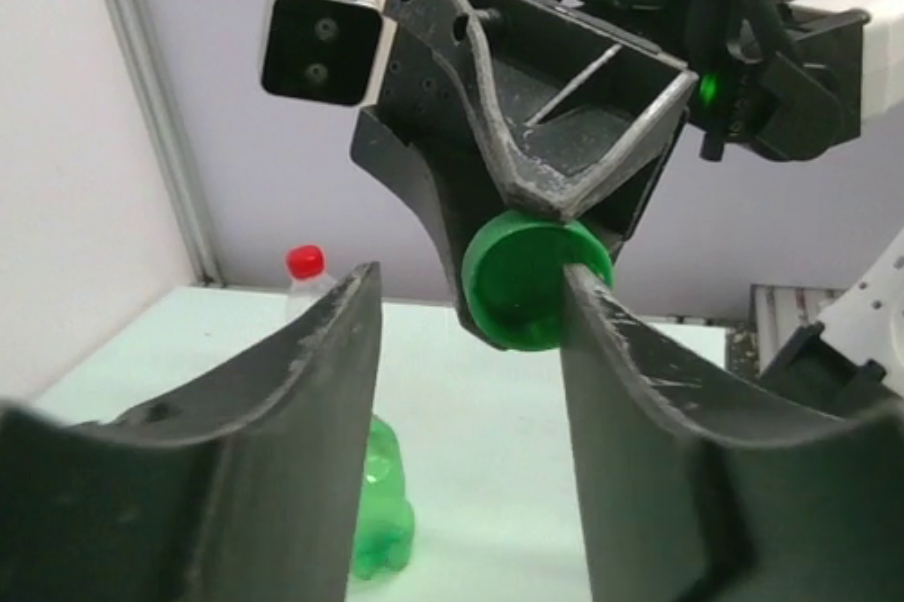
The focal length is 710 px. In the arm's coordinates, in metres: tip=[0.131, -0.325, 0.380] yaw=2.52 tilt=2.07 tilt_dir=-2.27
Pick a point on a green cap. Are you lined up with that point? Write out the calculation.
Green cap: pixel (517, 255)
Where the gripper would land if it went straight down: (469, 280)
Gap right in the image ≈ 0.011 m
Gap up in the image ≈ 0.000 m
Image right, in the arm's axes = (cos(yaw), sin(yaw)) = (cos(2.52), sin(2.52)) = (-0.813, 0.582)
Image up, in the arm's axes = (-sin(yaw), cos(yaw)) = (-0.582, -0.813)
Move = gap right * image right + gap up * image up = 0.011 * (-0.813, 0.582) + 0.000 * (-0.582, -0.813) = (-0.009, 0.006) m
Goal = tip + move = (0.131, -0.325) + (-0.009, 0.006) = (0.122, -0.319) m
Length of the move = sqrt((-0.009)^2 + 0.006^2) = 0.011 m
Lined up (within 0.02 m)? 0.011 < 0.02, so yes
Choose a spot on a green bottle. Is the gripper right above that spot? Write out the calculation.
Green bottle: pixel (386, 525)
Where the gripper would land if it went straight down: (469, 280)
Gap right in the image ≈ -0.105 m
Gap up in the image ≈ 0.236 m (measured in the arm's xy plane; from this camera angle, the point appears below the landing spot)
Image right, in the arm's axes = (cos(yaw), sin(yaw)) = (cos(2.52), sin(2.52)) = (-0.813, 0.582)
Image up, in the arm's axes = (-sin(yaw), cos(yaw)) = (-0.582, -0.813)
Move = gap right * image right + gap up * image up = -0.105 * (-0.813, 0.582) + 0.236 * (-0.582, -0.813) = (-0.052, -0.253) m
Goal = tip + move = (0.131, -0.325) + (-0.052, -0.253) = (0.079, -0.578) m
Length of the move = sqrt((-0.052)^2 + (-0.253)^2) = 0.258 m
Lined up (within 0.02 m)? 0.258 >= 0.02, so no
